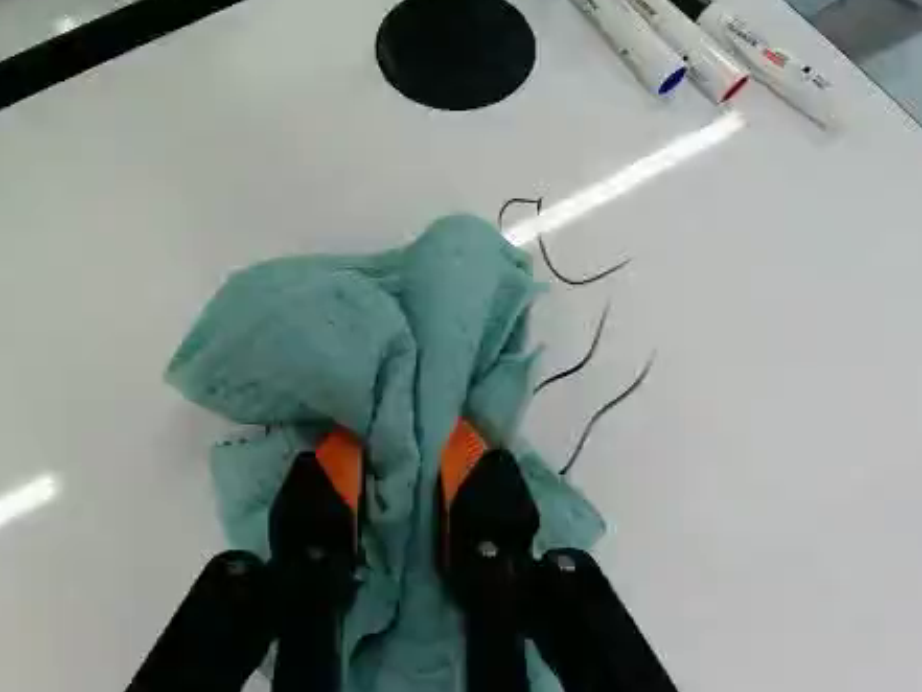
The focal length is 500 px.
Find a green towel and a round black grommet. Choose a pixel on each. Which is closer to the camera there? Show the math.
Green towel: pixel (389, 343), depth: about 14.9 cm
Round black grommet: pixel (454, 49), depth: about 28.1 cm
Compare the depths: 14.9 < 28.1
Answer: green towel
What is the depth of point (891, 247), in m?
0.244
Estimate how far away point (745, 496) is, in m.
0.211
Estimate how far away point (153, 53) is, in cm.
28.3
